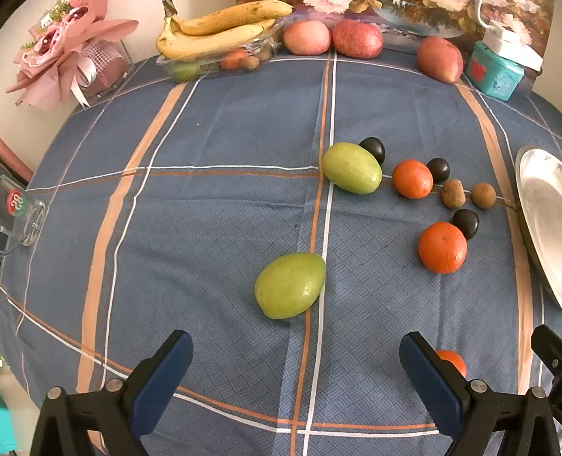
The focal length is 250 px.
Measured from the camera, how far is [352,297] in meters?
0.166

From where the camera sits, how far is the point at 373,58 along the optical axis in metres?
0.300

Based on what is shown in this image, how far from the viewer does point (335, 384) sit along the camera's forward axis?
0.140 metres

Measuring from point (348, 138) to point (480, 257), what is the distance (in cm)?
16.6

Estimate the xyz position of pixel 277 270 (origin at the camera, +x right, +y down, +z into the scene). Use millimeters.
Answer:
(-2, 26, 153)

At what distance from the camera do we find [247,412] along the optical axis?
0.450ft

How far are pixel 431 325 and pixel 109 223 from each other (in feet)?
1.045

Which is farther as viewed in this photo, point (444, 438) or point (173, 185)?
point (173, 185)

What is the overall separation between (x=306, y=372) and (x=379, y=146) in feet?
0.622

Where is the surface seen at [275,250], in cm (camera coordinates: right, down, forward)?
(-0.4, 1.7, 18.8)

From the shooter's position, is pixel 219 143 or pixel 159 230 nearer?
pixel 159 230

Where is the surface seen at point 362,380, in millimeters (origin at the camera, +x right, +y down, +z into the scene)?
(55, 102, 139)

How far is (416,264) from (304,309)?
94 millimetres

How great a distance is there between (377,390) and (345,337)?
1.79 inches

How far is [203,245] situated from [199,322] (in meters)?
0.063

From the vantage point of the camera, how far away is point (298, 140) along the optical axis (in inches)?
9.22

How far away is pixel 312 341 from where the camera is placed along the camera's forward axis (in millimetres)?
156

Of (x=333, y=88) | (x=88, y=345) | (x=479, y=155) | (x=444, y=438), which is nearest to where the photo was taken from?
(x=444, y=438)

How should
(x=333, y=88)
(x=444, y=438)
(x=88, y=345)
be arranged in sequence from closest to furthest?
1. (x=444, y=438)
2. (x=88, y=345)
3. (x=333, y=88)

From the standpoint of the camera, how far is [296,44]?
29.7 centimetres

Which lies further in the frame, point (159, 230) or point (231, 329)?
point (159, 230)

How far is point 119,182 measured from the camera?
251mm

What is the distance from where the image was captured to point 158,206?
0.735 ft
